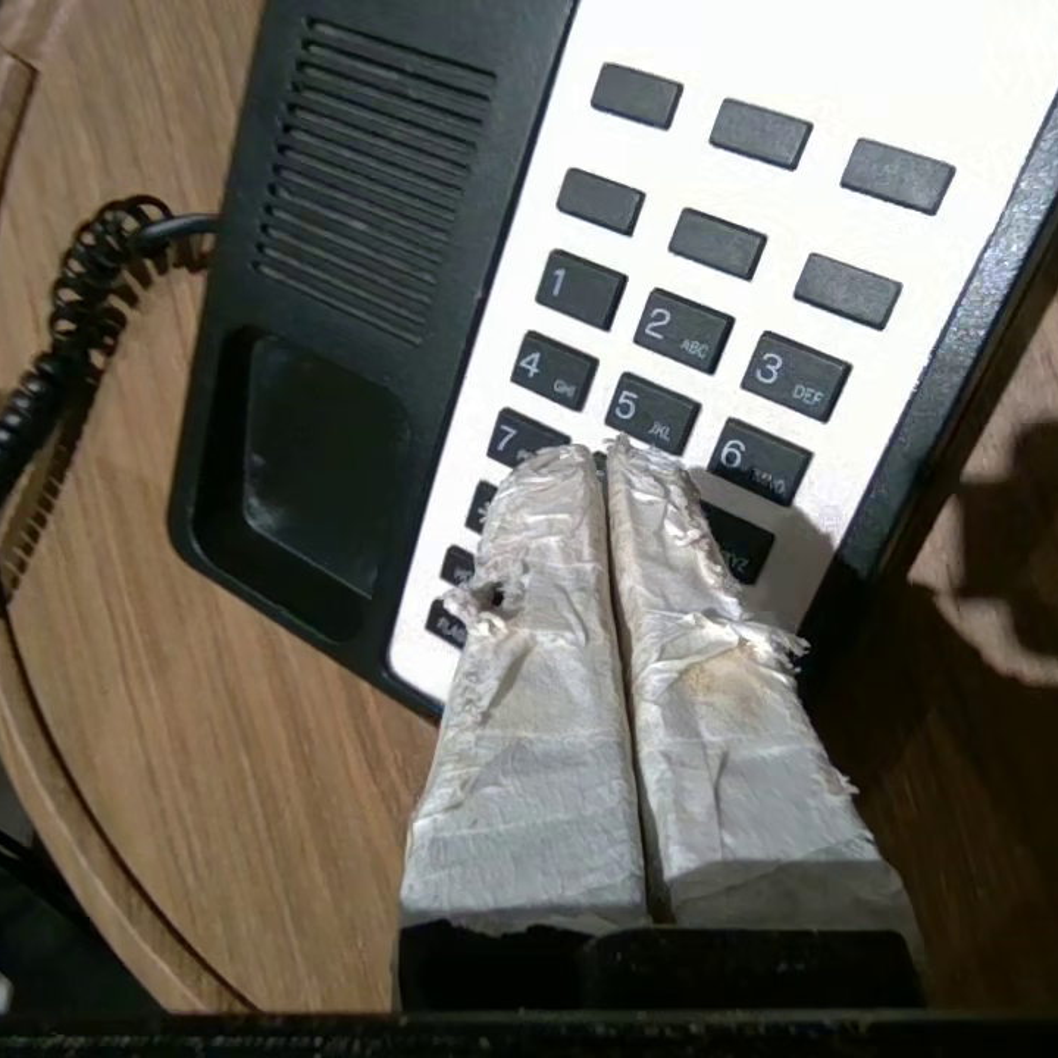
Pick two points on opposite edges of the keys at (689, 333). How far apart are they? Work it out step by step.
Real size ~ 1.4 cm
Edge pixels: (643, 315), (722, 346)
Size in pixels = sqrt((722 - 643)**2 + (346 - 315)**2) = 85 px
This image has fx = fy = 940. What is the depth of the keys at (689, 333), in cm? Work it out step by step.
Distance = focal length * real size / size in pixels = 940 * 1.4 / 85 = 15.5 cm
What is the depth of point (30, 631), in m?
0.300
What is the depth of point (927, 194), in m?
0.130
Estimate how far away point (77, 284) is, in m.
0.250
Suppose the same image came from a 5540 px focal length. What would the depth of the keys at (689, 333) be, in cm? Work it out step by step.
Distance = focal length * real size / size in pixels = 5540 * 1.4 / 85 = 91.2 cm
